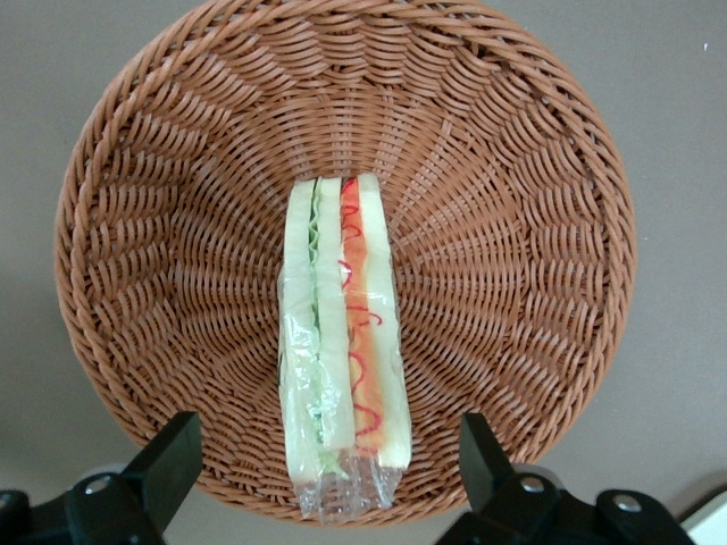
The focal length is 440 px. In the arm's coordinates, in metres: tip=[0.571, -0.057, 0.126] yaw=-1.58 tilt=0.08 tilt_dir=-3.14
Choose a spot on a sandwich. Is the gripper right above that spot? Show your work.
Sandwich: pixel (339, 346)
Going straight down, the gripper lands at: (334, 414)
Offset right in the image: about 0.001 m
Offset up in the image: about 0.018 m
Image right, in the arm's axes = (cos(yaw), sin(yaw)) = (cos(-1.58), sin(-1.58)) = (-0.009, -1.000)
Image up, in the arm's axes = (-sin(yaw), cos(yaw)) = (1.000, -0.009)
Move = offset right * image right + offset up * image up = 0.001 * (-0.009, -1.000) + 0.018 * (1.000, -0.009) = (0.018, -0.001) m
New position = tip + move = (0.571, -0.057) + (0.018, -0.001) = (0.589, -0.058) m
Distance to move = sqrt(0.018^2 + (-0.001)^2) = 0.018 m
Lined up (within 0.02 m)? 0.018 < 0.02, so yes
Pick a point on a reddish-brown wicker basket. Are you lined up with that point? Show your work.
Reddish-brown wicker basket: pixel (511, 217)
Going straight down, the gripper lands at: (334, 414)
Offset right in the image: about 0.099 m
Offset up in the image: about 0.062 m
Image right, in the arm's axes = (cos(yaw), sin(yaw)) = (cos(-1.58), sin(-1.58)) = (-0.009, -1.000)
Image up, in the arm's axes = (-sin(yaw), cos(yaw)) = (1.000, -0.009)
Move = offset right * image right + offset up * image up = 0.099 * (-0.009, -1.000) + 0.062 * (1.000, -0.009) = (0.061, -0.100) m
New position = tip + move = (0.571, -0.057) + (0.061, -0.100) = (0.632, -0.157) m
Distance to move = sqrt(0.061^2 + (-0.100)^2) = 0.117 m
Lined up (within 0.02 m)? 0.117 >= 0.02, so no
